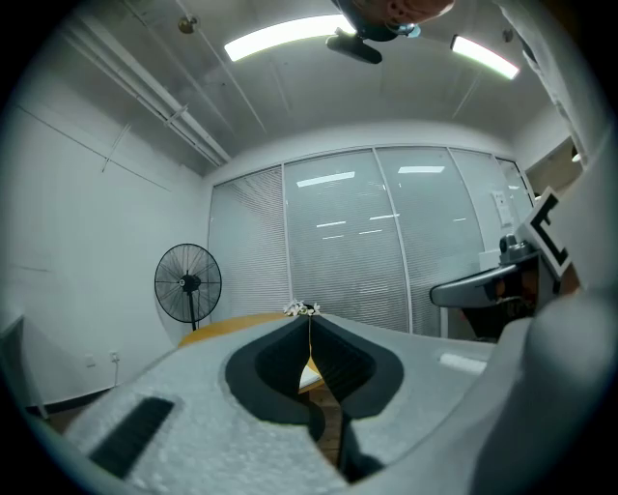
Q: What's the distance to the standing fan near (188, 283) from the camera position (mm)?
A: 1196 mm
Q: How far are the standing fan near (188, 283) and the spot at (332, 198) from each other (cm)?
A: 171.7 cm
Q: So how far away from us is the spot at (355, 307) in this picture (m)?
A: 1.244 m
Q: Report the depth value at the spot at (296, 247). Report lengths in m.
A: 1.454 m
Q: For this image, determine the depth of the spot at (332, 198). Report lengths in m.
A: 1.480 m
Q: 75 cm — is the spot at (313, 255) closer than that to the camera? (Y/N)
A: N
